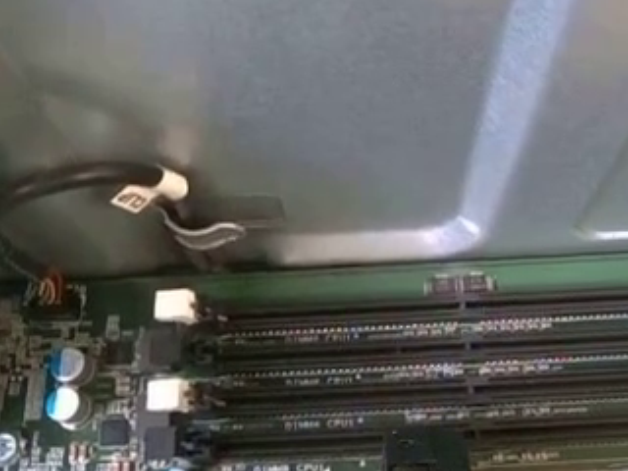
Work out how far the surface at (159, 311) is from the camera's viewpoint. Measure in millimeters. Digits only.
178
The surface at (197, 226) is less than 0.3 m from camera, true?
yes
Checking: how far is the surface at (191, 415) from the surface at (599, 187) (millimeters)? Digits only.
103
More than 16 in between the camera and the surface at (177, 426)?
no
